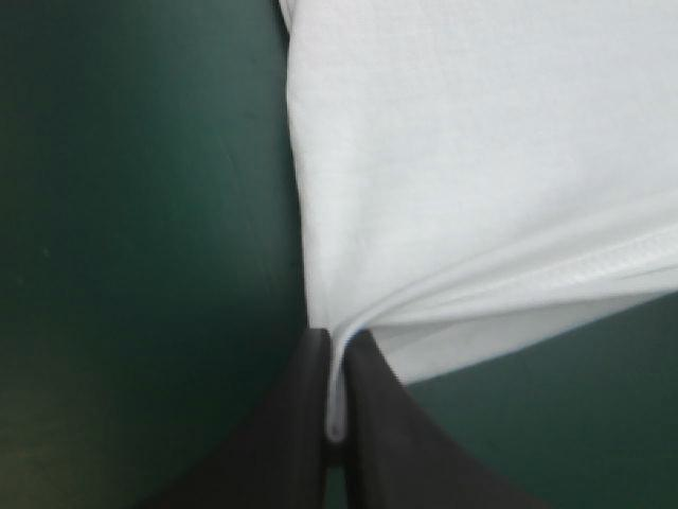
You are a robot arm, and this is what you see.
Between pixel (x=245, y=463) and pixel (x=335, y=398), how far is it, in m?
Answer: ~0.043 metres
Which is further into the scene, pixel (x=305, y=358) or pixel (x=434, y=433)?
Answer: pixel (x=305, y=358)
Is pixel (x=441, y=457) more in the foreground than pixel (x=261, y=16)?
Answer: yes
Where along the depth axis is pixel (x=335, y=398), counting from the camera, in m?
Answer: ~0.109 metres
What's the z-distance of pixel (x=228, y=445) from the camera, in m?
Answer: ~0.073 metres
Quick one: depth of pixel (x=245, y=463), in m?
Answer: ~0.068 metres
